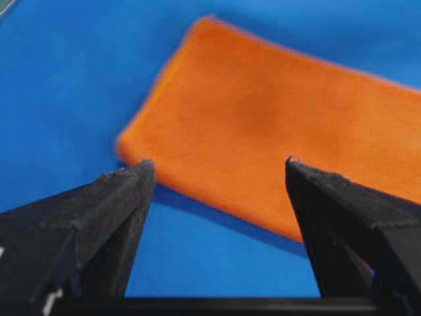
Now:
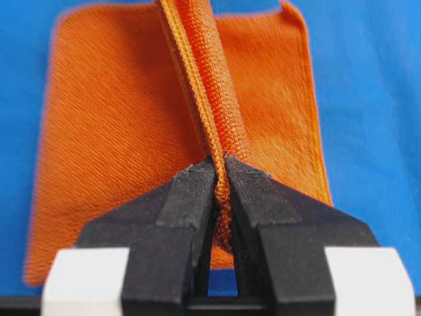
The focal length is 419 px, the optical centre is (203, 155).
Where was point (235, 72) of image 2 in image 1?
out of view
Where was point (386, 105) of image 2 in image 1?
out of view
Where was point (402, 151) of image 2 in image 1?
out of view
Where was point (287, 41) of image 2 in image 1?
out of view
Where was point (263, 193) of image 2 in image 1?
on the gripper
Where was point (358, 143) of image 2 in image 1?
out of view
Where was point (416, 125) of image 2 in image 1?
out of view
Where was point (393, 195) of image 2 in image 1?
out of view
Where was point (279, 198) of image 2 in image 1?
on the gripper
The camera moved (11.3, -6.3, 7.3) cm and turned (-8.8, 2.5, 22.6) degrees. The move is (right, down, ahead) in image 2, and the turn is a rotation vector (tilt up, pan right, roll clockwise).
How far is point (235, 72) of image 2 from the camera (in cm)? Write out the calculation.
In image 1: out of view, so can't triangulate
Estimated depth ≈ 20.8 cm
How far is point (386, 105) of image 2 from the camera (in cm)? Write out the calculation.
In image 1: out of view, so can't triangulate
Estimated depth ≈ 21.6 cm
